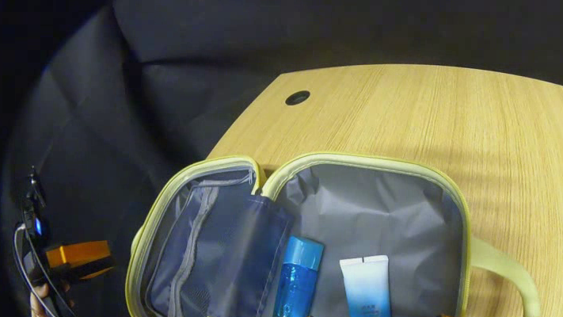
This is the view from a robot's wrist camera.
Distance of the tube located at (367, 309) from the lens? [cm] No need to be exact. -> 18 centimeters
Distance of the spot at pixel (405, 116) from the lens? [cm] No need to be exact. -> 37 centimeters
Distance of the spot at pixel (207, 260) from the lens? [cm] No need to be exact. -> 29 centimeters
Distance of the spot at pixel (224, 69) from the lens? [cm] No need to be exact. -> 68 centimeters
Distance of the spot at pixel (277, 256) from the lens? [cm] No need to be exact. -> 25 centimeters
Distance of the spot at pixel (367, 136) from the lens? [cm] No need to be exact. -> 37 centimeters
